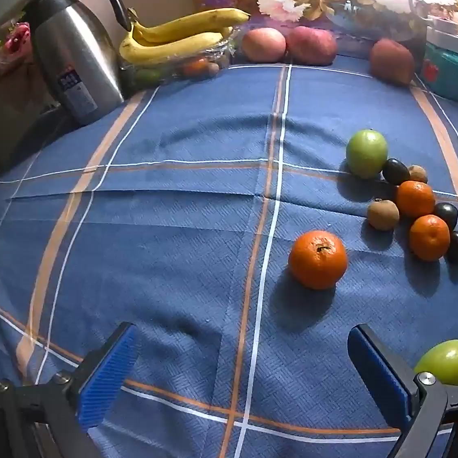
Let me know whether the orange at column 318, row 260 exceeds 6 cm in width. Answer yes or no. No
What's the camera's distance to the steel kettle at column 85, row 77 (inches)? 10.1 in
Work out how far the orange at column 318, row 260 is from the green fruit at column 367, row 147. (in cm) 11.8 cm
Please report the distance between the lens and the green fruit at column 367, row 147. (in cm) 18.3 cm
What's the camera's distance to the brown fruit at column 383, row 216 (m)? 0.172 m
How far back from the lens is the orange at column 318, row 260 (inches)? 6.0 in
